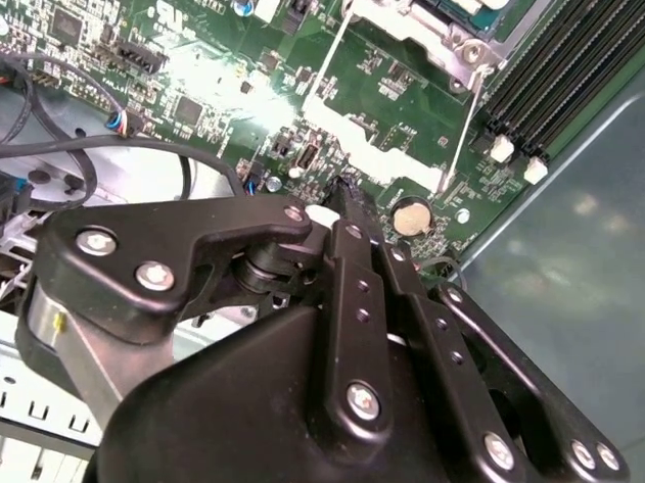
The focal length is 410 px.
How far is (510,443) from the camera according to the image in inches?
2.84

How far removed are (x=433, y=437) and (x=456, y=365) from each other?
0.054 feet

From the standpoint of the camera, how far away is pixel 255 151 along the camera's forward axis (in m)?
0.203

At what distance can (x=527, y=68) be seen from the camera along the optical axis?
0.175m

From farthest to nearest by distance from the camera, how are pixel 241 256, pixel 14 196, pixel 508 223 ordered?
pixel 508 223 → pixel 14 196 → pixel 241 256

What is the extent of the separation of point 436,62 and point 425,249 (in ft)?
0.340

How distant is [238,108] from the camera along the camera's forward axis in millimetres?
191

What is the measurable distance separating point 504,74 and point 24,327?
19.3 cm

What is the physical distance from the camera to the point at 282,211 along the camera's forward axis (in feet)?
0.384

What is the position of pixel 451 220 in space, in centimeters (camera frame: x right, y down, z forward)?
(7.0, -1.2, 22.1)

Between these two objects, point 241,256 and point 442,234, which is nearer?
point 241,256

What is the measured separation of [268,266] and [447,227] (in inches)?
5.51

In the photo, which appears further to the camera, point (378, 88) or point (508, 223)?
point (508, 223)

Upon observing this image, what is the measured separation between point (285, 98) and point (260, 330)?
136 millimetres

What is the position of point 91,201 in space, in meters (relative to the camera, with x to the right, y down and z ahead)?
(-0.135, -0.023, 0.234)

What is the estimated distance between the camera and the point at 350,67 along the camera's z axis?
0.179m

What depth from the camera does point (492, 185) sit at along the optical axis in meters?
0.209

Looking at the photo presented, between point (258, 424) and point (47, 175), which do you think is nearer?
point (258, 424)

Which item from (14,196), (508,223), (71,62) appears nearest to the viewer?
(14,196)

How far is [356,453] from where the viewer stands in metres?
0.062

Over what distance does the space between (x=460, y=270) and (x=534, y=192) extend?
0.055 meters

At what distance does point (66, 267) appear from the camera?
0.067m

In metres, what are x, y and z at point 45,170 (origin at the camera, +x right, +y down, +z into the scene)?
(-0.159, -0.041, 0.229)
